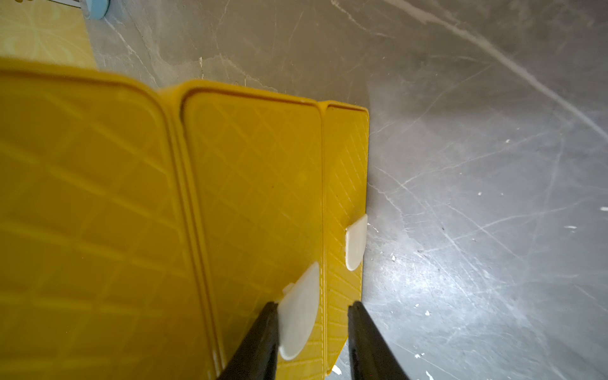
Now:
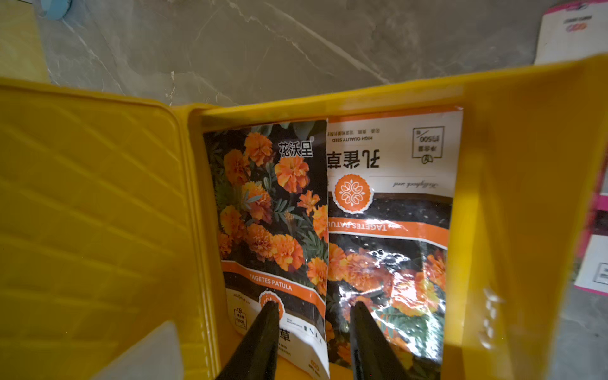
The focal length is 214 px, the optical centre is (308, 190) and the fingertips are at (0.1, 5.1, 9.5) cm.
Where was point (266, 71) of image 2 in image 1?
[299, 42]
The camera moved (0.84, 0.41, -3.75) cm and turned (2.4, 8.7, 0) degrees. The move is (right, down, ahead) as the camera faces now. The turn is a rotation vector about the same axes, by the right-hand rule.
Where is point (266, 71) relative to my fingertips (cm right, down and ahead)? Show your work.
Match in image 1: (299, 42)
Lens distortion: small
Without the rotation = (299, 42) rotated by (-2.4, -8.7, 0) degrees = (267, 52)
Shift in y = 52 - 71 = -19 px
Pixels from centre = 52 - 190 = -138 px
Depth = (focal length * move down - pixels from centre * move ahead) / shift = (214 * 0.41 - (-138) * (-3.75)) / (-19) = (87.74 - 517.5) / (-19) = -429.76 / (-19) = 22.6 cm
Right of the camera ≈ -4.5 cm
Down from the camera ≈ -11.8 cm
From the fingertips = (right, down, depth) - fingertips = (-4.5, -11.8, 22.6) - (0.1, 5.1, 9.5) = (-4.6, -16.9, 13.1) cm
If I closed now, would that point be between the fingertips? no
